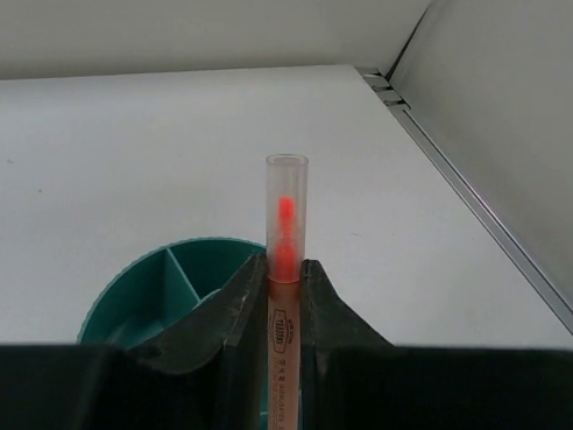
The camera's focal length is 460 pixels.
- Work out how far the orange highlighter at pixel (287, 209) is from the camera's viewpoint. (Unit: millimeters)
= 133
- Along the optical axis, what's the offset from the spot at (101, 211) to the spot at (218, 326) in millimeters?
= -264
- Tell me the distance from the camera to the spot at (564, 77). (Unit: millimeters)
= 524
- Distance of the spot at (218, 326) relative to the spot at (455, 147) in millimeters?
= 635
